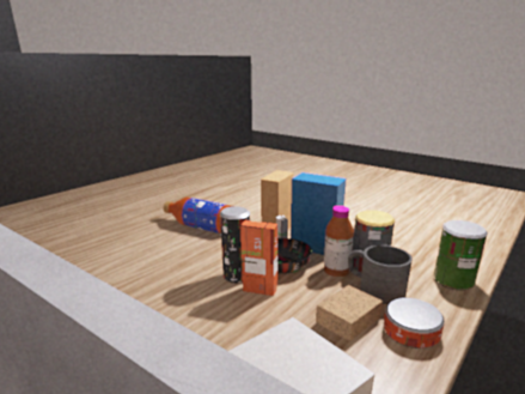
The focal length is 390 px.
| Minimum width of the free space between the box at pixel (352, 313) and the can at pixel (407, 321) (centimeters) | 1.0 |
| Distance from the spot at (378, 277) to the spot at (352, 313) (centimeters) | 9.7 |
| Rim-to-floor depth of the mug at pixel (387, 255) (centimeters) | 6.8 |
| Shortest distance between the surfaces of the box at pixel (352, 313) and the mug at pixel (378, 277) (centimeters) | 3.2 |
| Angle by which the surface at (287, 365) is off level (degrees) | 0 |
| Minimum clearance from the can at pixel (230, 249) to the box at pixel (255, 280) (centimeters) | 0.8 |
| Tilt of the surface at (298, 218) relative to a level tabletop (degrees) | 90 |
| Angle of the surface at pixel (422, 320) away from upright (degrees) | 90 |
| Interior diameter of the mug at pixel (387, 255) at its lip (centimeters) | 7.3 |
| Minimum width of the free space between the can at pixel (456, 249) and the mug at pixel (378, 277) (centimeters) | 7.0 |
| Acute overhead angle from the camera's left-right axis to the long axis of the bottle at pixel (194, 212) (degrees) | 29 |
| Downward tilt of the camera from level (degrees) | 19 |
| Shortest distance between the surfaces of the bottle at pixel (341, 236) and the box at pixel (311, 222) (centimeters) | 2.8 |
